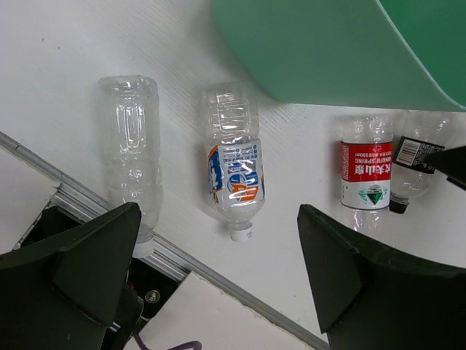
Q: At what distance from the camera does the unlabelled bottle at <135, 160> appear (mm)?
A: 334
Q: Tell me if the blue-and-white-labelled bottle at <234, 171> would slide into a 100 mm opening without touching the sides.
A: yes
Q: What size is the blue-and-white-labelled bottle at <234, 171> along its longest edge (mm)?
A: 202
